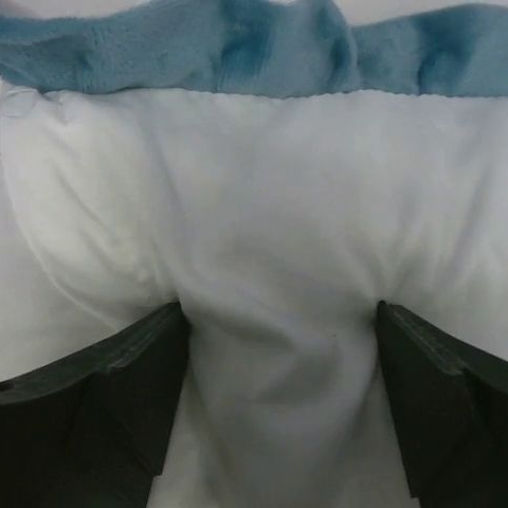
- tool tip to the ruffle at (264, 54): 4 in
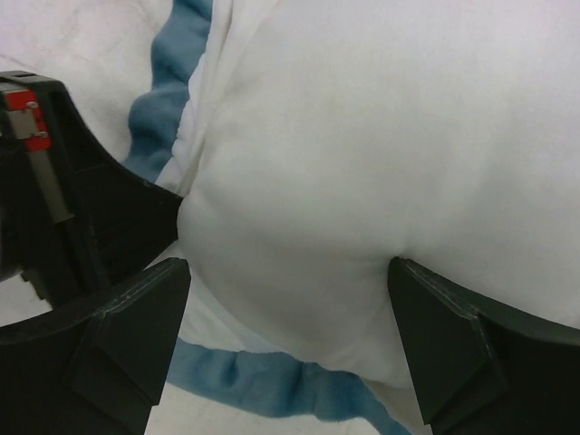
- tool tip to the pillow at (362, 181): 2 in
